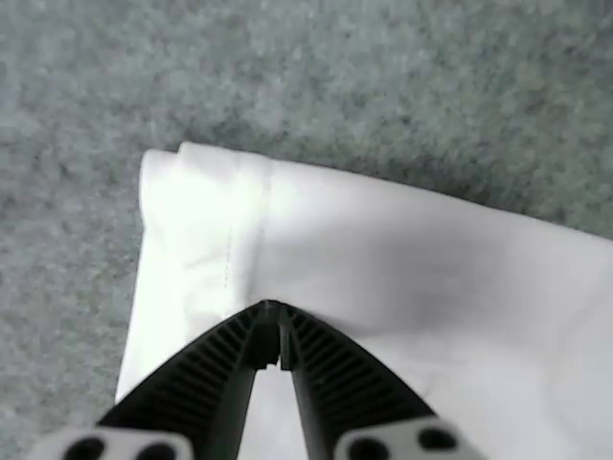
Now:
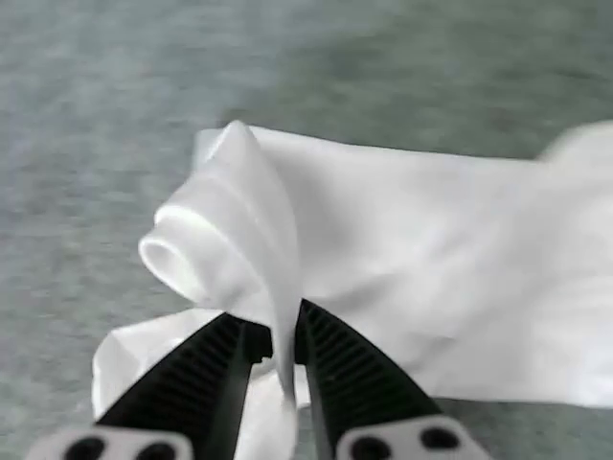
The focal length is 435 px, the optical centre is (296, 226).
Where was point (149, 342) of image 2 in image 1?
hidden
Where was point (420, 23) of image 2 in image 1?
out of view
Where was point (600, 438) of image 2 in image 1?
out of view
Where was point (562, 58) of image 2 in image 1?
out of view
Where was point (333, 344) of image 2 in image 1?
on the gripper
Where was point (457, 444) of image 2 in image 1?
on the gripper
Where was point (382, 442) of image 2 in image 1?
on the gripper
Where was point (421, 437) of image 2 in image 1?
on the gripper
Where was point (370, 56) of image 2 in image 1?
out of view
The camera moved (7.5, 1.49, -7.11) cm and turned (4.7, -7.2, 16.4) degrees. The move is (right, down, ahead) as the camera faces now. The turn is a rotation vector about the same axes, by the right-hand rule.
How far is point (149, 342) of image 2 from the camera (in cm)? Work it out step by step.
Same point in image 1: hidden, so can't triangulate
Depth ≈ 19.4 cm
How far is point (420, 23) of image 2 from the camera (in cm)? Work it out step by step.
Same point in image 1: out of view, so can't triangulate
Depth ≈ 14.8 cm
